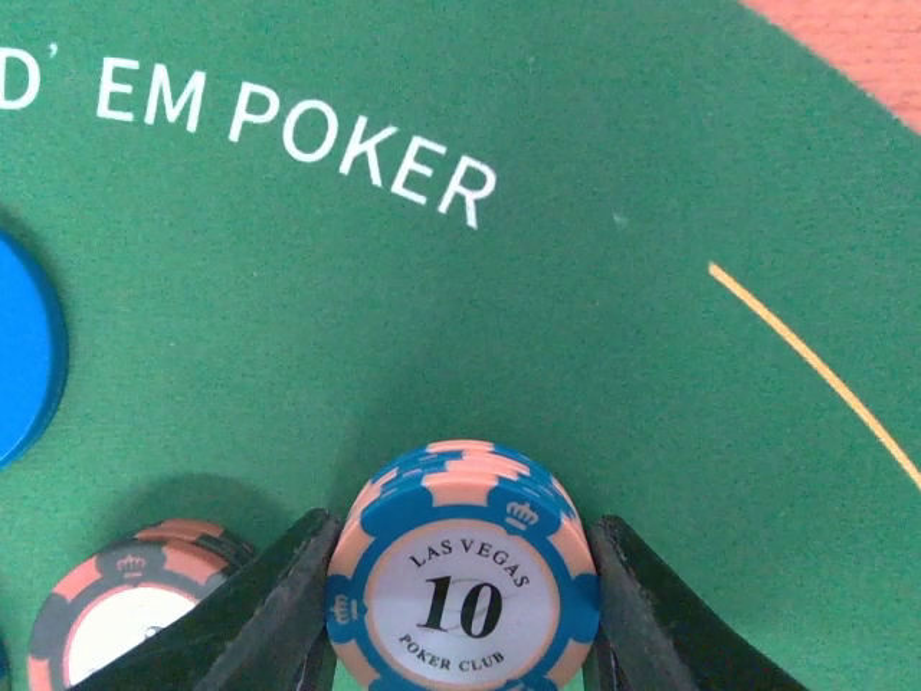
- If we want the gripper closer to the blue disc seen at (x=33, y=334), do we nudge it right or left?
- left
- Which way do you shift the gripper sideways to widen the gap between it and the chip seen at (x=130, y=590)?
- right
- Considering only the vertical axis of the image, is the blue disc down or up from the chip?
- up
